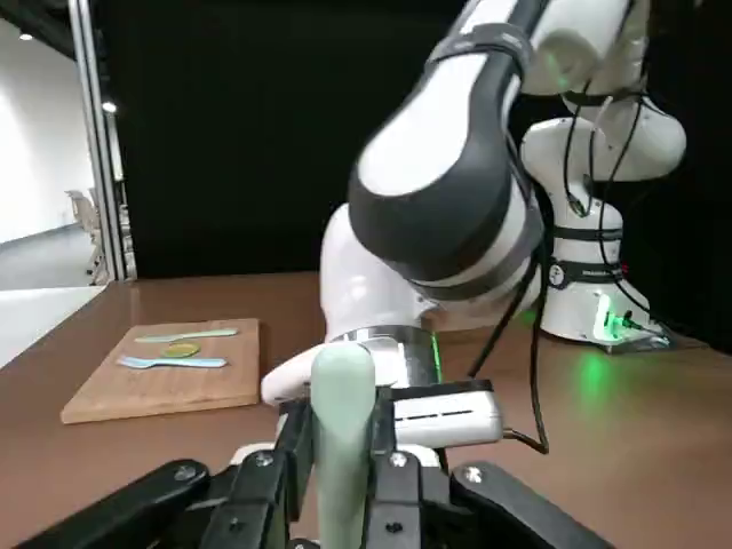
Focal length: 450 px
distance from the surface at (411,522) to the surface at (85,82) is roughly 1.364 meters
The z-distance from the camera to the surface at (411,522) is 0.079 meters.
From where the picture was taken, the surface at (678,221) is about 0.783 meters away.
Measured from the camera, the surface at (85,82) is 1.105 meters away.
